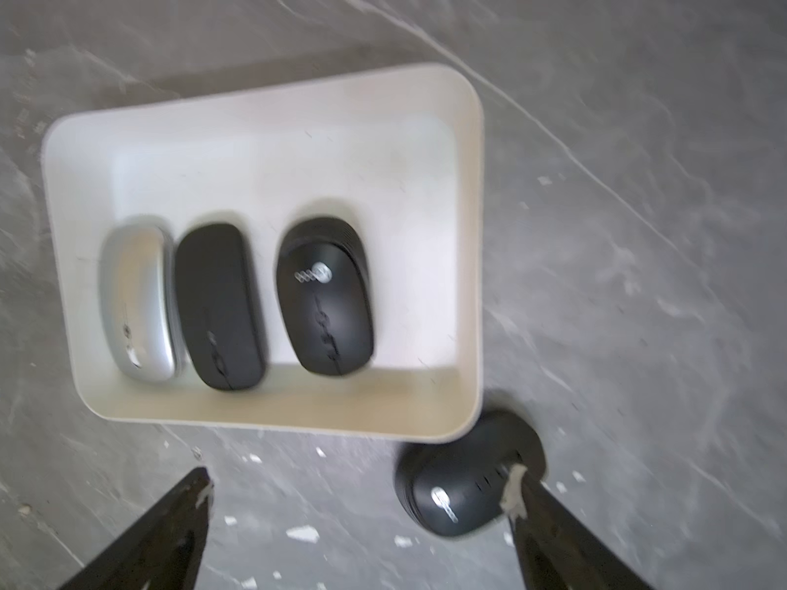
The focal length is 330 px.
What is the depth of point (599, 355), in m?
0.206
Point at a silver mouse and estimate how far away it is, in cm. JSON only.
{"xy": [135, 281], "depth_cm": 24.0}
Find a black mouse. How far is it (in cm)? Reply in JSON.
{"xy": [321, 279], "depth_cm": 20.0}
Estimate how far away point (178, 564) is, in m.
0.082
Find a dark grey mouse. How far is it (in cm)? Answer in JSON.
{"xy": [453, 476], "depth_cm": 20.5}
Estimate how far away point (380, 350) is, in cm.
23.1
